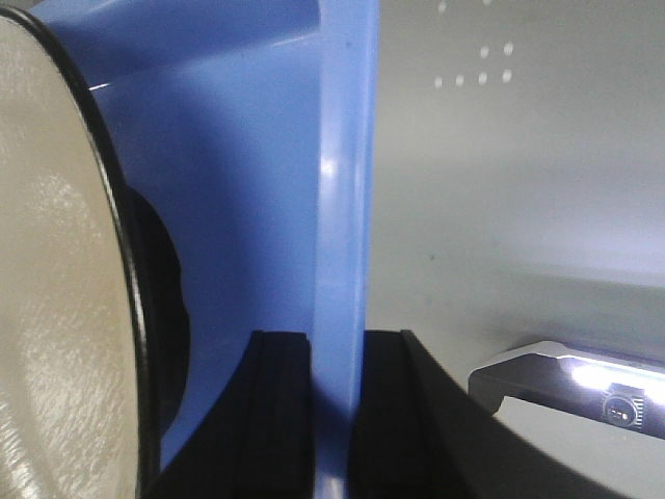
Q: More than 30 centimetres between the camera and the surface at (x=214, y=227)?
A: nope
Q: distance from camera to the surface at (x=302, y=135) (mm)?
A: 152 millimetres
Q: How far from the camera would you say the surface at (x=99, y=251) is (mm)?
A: 163 millimetres
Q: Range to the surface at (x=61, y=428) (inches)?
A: 7.0 inches
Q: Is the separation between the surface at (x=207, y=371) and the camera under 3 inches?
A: nope
